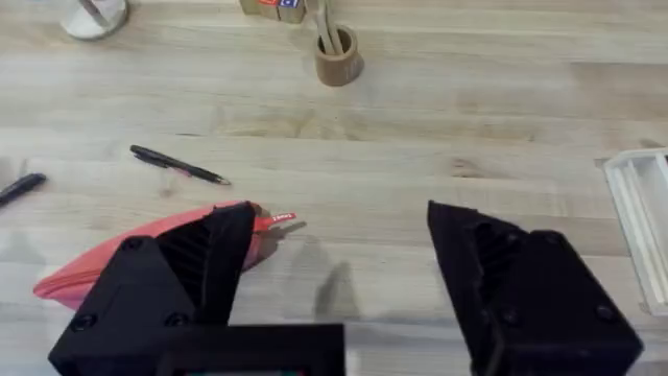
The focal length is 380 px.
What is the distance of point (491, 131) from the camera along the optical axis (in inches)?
19.91

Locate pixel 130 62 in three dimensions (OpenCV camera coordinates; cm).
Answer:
(-30.6, -17.8, 56.3)

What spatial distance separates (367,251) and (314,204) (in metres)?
0.088

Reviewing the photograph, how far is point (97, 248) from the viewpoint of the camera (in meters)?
0.410

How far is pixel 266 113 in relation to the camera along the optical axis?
526mm

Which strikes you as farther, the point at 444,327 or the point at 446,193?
the point at 446,193

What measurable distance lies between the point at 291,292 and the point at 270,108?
24.9 cm

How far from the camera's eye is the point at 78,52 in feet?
1.876

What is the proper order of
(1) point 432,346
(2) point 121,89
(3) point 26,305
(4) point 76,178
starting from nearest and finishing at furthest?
1. (1) point 432,346
2. (3) point 26,305
3. (4) point 76,178
4. (2) point 121,89

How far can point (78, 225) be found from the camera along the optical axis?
48.0 centimetres

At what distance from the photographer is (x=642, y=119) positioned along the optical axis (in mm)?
504

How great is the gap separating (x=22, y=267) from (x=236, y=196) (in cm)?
27.0

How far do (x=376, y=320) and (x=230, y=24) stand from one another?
47.1cm

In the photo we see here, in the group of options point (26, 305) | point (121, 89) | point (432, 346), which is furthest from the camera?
point (121, 89)

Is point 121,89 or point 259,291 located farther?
point 121,89

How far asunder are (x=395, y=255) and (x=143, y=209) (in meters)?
0.320

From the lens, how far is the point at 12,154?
51.7 centimetres

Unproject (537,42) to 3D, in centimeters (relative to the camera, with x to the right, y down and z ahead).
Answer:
(28.7, -20.3, 55.1)

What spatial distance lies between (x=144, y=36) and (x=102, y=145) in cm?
18.5

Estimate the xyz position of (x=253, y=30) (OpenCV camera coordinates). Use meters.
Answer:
(-0.129, -0.229, 0.575)

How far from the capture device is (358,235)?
465mm

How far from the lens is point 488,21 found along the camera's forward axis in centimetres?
56.7

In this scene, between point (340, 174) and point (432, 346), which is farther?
point (340, 174)
